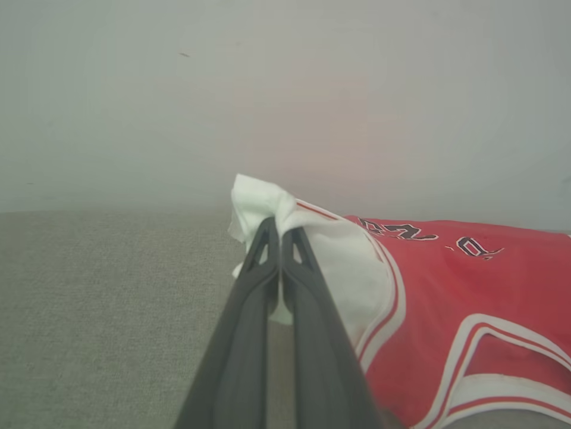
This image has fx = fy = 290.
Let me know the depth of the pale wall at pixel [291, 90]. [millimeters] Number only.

454

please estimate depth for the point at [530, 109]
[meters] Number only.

0.513

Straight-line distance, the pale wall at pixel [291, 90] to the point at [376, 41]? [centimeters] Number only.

14.7

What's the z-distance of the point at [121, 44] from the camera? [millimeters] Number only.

395

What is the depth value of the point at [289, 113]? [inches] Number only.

18.7

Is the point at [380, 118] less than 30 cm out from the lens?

no

